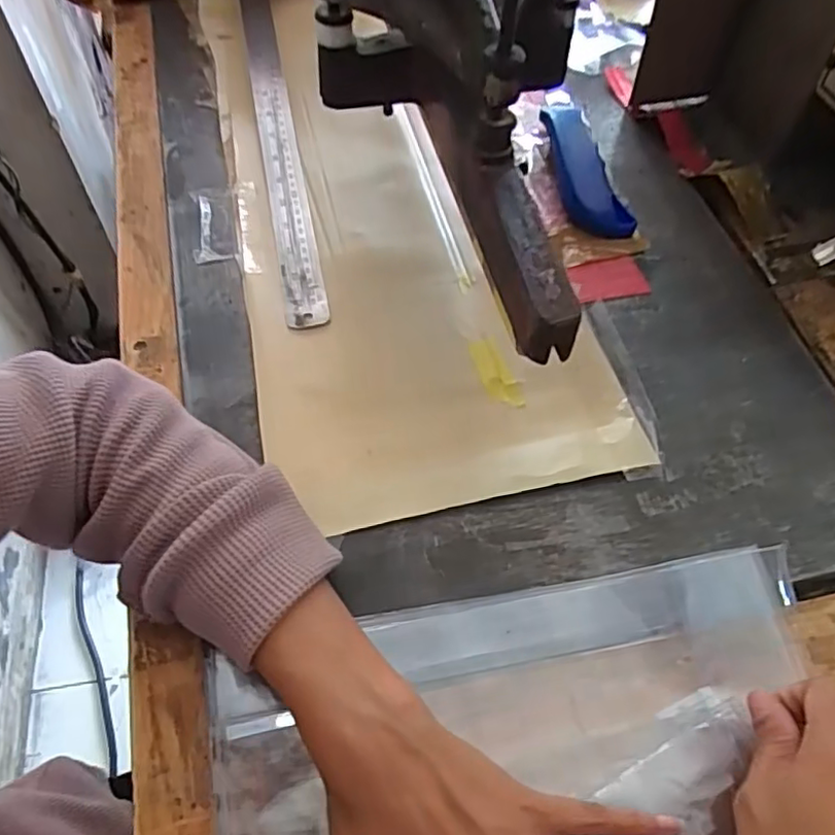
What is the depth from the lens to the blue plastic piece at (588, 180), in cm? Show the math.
Edge pixels: (545, 103), (614, 240)
Physical size across the line of sight ~ 11.6 cm
Size in pixels = sqrt((614 - 545)**2 + (240 - 103)**2) = 153 px
Focal length ~ 630 px
Depth = focal length * physical size / size in pixels = 630 * 11.6 / 153 = 47.8 cm
